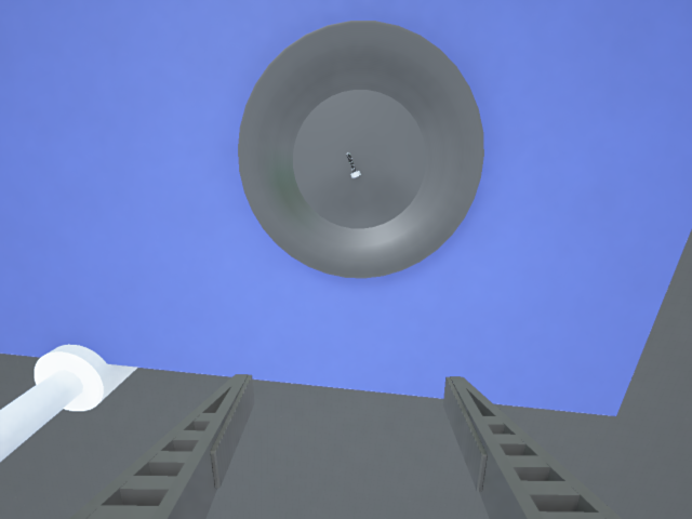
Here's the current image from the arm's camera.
Along the camera's viewing axis, pixel column 125, row 47 is 12.4 inches out.
Along the camera's viewing axis, the bolt near column 355, row 171 is 12.9 inches out.
Along the camera's viewing axis, the plate near column 386, row 137 is 12.7 inches out.
Along the camera's viewing axis, pixel column 12, row 484 is 57.0 inches out.
Along the camera's viewing axis, pixel column 51, row 334 is 16.6 inches out.
Along the camera's viewing axis, pixel column 202, row 152 is 13.5 inches out.
The vector from the bolt near column 355, row 171 to the plate near column 386, row 137 has a length of 1.8 inches.
The estimated depth of pixel column 70, row 111 from the camera is 13.3 inches.
